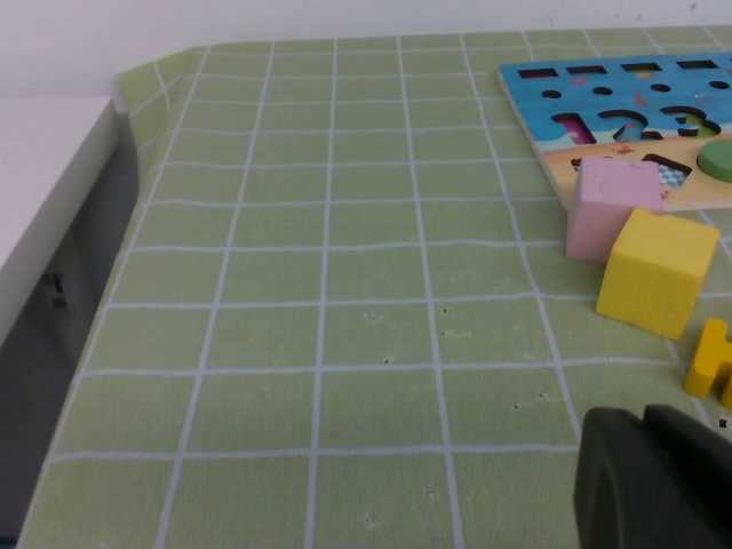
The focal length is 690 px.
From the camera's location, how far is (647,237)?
0.288 meters

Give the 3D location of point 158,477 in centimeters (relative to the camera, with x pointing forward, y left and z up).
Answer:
(24.7, 7.4, -6.9)

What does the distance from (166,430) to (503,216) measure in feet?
0.666

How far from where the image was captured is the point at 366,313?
0.312 meters

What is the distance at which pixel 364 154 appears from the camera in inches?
16.67

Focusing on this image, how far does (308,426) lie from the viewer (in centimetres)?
26.4

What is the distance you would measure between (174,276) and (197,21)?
1.014 feet

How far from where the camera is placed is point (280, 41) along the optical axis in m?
0.566

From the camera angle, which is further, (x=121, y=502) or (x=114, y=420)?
(x=114, y=420)

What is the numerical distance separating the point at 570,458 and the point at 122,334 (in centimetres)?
19.1

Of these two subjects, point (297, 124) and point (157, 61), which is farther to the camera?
point (157, 61)

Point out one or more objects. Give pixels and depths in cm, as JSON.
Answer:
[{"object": "yellow cube", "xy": [657, 271], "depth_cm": 27.8}]

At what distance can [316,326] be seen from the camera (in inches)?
12.07

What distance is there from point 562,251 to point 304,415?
0.157 m

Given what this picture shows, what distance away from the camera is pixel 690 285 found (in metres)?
0.274

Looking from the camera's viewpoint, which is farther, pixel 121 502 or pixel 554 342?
pixel 554 342

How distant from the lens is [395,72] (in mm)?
516

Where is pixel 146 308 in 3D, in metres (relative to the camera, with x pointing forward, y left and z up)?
(0.318, 0.101, -0.012)
